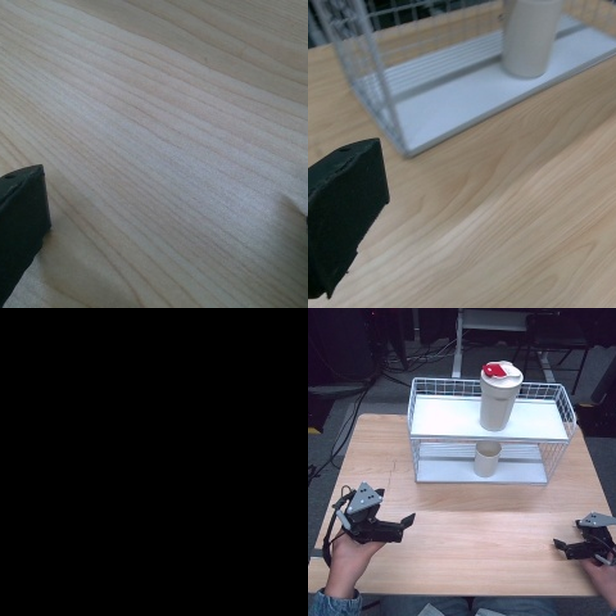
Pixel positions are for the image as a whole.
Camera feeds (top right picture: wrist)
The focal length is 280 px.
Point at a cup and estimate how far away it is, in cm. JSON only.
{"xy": [527, 35], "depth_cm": 32.3}
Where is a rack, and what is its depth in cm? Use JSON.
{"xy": [444, 109], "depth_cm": 32.8}
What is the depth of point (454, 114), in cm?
32.4
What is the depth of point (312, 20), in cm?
159.8
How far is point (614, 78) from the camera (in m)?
0.422
